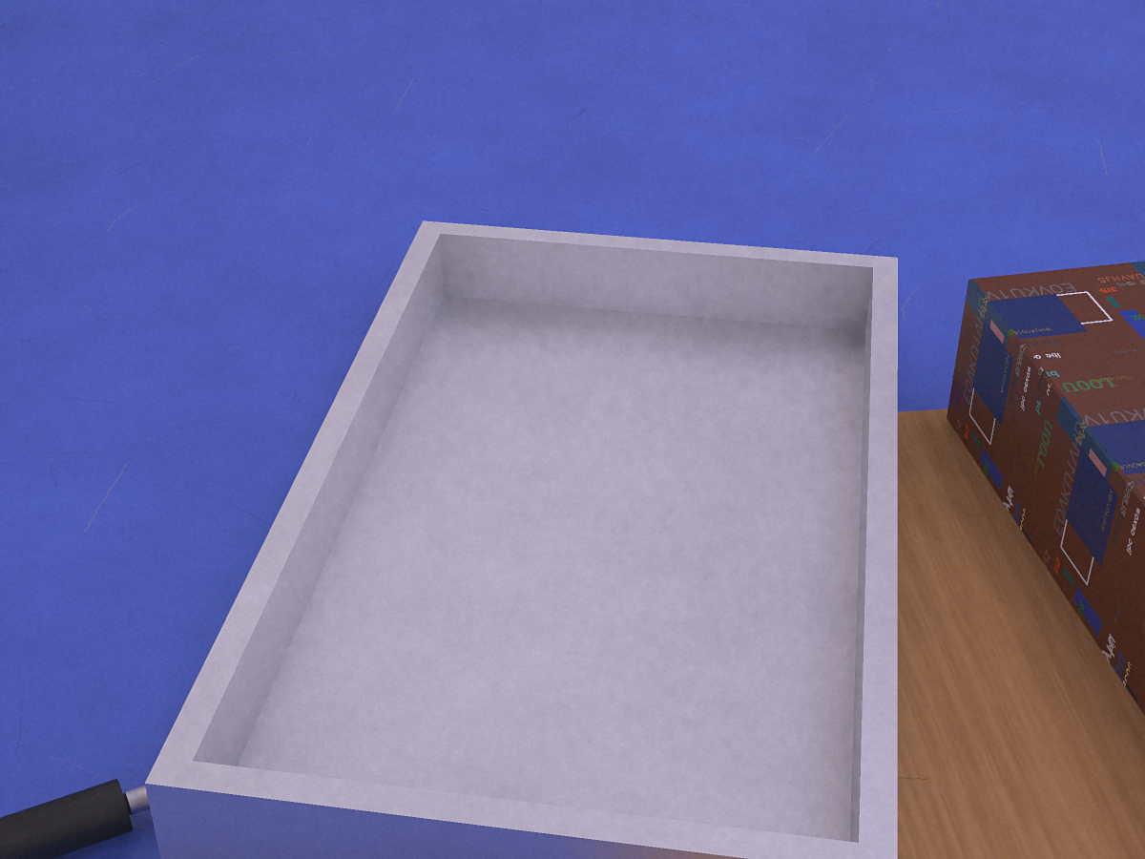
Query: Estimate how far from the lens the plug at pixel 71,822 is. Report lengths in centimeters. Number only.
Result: 36.8
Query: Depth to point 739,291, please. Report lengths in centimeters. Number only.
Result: 54.8
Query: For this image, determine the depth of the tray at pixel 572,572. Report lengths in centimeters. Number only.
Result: 44.8
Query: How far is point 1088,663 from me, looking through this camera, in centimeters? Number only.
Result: 42.4
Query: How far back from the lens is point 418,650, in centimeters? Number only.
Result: 42.3
